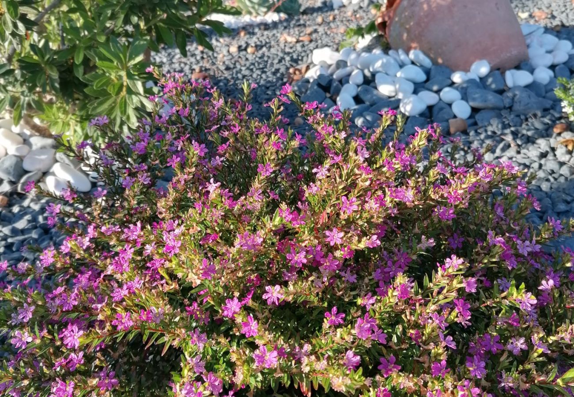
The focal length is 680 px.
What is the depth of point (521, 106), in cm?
121.8
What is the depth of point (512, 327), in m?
0.690
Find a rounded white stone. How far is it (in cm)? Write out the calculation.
Location: (72, 177)
Edge pixels: (54, 165), (91, 188)
Size in the image = √((91 − 54)² + (188 − 165)²) = 44 px
Physical size ≈ 7.0 cm
Distance from the camera = focal length × physical size / size in the image = 680 × 7.0 / 44 = 108.2 cm
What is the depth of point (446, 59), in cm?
133.0
